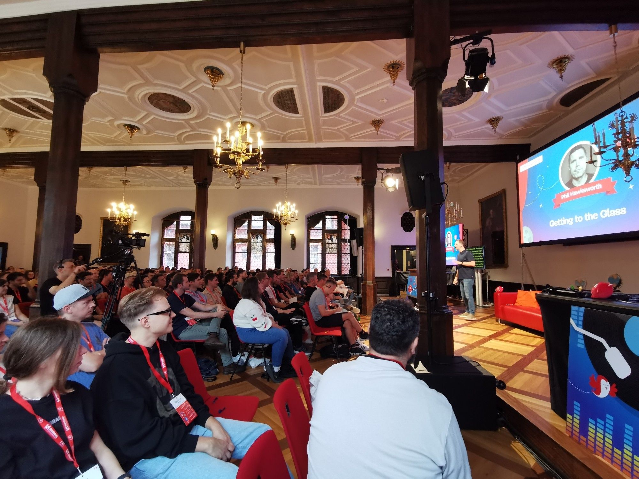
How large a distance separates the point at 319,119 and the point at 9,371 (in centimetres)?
624

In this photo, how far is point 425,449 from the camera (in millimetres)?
835

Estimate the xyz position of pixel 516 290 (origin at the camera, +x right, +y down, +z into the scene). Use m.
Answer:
(5.02, 1.29, 7.86)

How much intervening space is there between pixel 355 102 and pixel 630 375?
5.28 meters

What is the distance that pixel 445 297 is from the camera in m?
2.87

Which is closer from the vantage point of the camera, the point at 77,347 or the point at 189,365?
the point at 77,347

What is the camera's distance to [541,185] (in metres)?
5.88

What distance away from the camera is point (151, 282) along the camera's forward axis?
480 centimetres

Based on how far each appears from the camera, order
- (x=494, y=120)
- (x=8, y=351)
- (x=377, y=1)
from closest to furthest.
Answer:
(x=8, y=351), (x=377, y=1), (x=494, y=120)

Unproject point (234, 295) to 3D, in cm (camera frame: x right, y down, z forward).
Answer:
(-137, 91, 498)

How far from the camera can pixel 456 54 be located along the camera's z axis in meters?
4.30

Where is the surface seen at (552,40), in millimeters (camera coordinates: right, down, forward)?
(3022, -2589, 4012)

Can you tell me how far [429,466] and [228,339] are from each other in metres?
3.39

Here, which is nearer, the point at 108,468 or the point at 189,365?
the point at 108,468

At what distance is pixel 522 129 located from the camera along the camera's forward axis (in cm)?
677

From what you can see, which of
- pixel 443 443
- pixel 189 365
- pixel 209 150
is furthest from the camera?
pixel 209 150

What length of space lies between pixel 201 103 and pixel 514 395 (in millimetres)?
6383

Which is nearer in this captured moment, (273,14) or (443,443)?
(443,443)

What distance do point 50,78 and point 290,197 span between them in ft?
28.9

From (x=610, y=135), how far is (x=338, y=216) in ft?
28.6

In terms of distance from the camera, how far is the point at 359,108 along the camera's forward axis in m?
5.90

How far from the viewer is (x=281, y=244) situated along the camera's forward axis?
12.1 meters

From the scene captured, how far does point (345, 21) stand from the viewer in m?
3.26
